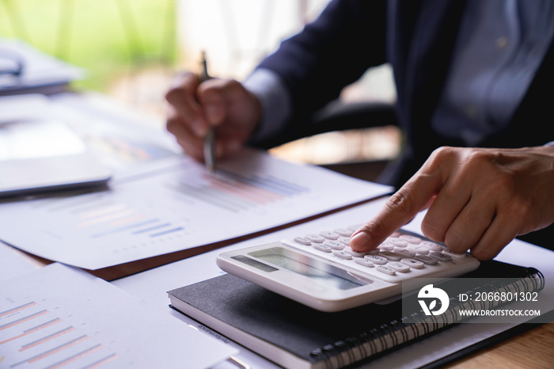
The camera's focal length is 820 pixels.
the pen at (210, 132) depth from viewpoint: 78.9cm
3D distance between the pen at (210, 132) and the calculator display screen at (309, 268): 29.9cm
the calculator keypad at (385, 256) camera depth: 53.6cm
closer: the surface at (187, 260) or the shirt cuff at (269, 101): The surface at (187, 260)
